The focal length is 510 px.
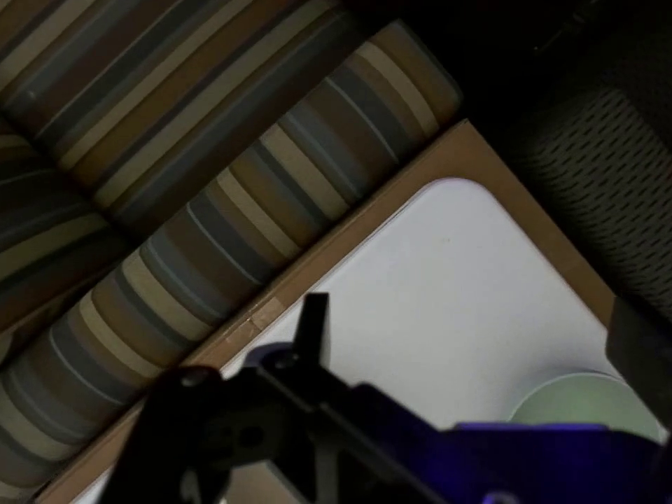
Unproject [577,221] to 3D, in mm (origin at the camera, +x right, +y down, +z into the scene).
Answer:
(279, -35, 574)

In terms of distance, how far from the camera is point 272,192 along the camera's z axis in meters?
0.56

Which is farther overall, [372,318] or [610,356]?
[372,318]

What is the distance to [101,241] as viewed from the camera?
2.292 ft

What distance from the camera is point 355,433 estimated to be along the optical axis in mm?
85

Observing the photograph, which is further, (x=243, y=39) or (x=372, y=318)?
(x=243, y=39)

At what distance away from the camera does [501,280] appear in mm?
504

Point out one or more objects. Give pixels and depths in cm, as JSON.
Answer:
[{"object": "brown bench", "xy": [547, 238], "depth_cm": 53.5}]

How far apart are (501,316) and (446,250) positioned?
0.09 metres

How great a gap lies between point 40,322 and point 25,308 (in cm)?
2.6

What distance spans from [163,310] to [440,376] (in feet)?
1.00

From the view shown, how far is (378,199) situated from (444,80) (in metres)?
0.15

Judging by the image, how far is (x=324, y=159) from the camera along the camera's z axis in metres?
0.55

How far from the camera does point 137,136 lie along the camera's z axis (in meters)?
0.75

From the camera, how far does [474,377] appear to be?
0.51m

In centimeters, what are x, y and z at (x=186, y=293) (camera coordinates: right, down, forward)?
(-16.1, 4.5, 57.3)

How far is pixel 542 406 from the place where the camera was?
1.618 ft

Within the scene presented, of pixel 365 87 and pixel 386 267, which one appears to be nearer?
pixel 386 267
